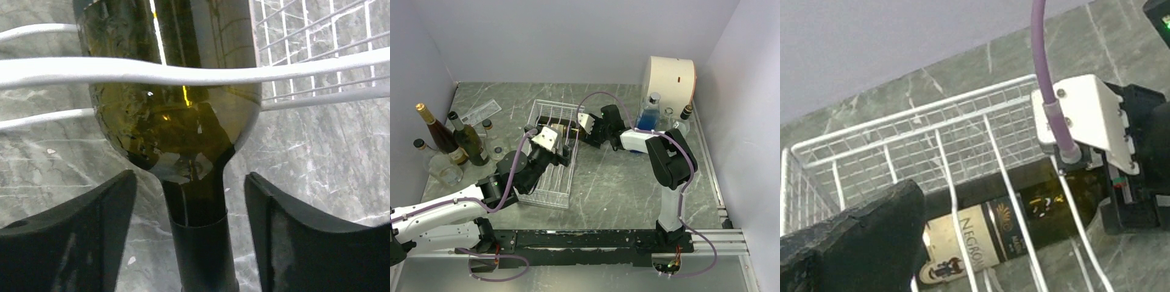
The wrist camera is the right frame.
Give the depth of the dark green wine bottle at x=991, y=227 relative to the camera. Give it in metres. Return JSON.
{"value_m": 0.425}
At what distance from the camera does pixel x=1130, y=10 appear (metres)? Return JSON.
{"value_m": 0.691}
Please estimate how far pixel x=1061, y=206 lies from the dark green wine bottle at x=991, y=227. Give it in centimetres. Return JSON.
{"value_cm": 6.0}
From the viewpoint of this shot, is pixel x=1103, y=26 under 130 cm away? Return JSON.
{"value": true}
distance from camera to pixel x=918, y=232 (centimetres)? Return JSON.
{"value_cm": 15.1}
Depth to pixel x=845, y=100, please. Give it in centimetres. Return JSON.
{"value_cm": 69.9}
